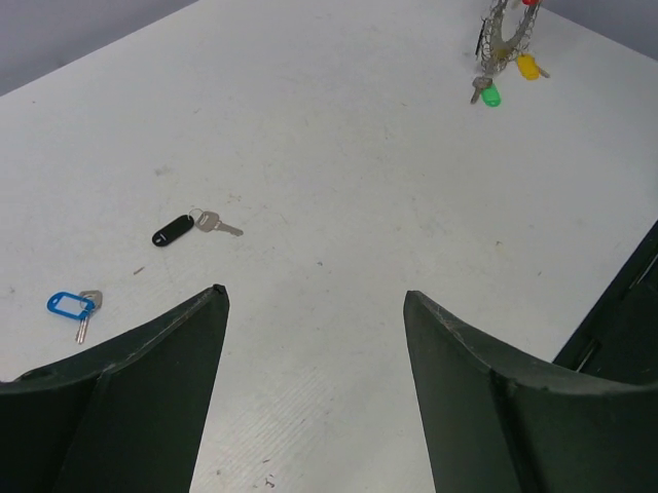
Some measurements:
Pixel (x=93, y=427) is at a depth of 67 mm.
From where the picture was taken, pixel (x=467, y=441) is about 80 mm away.
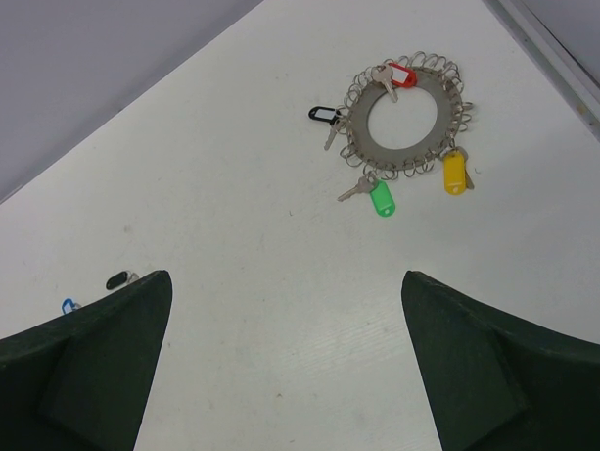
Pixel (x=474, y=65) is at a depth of 451 mm.
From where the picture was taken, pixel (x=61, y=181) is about 780 mm away.
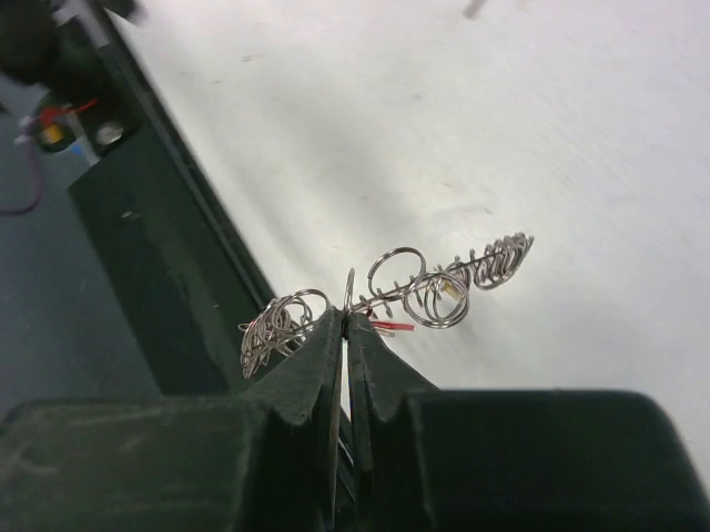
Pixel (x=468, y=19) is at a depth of 414 mm.
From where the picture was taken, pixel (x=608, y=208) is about 356 mm away.
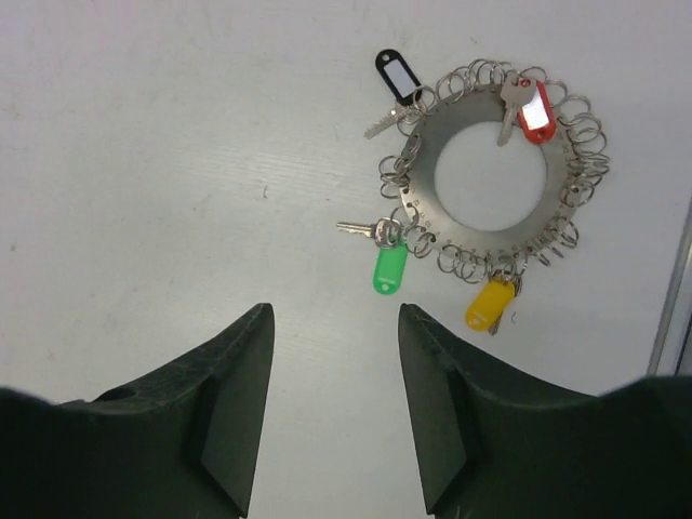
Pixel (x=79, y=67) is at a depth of 377 mm.
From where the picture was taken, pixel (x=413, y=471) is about 365 mm away.
